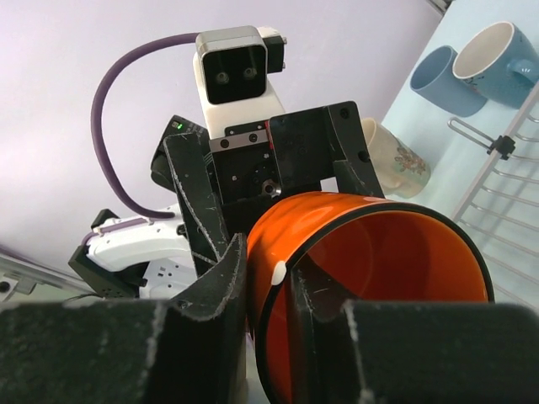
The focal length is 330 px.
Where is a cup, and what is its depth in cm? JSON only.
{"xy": [461, 105], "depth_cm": 52.1}
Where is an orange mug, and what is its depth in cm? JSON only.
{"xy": [390, 250], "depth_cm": 16.1}
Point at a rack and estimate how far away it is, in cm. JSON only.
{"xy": [497, 212], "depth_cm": 41.9}
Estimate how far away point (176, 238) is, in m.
0.38
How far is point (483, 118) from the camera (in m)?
0.51
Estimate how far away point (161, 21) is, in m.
0.68
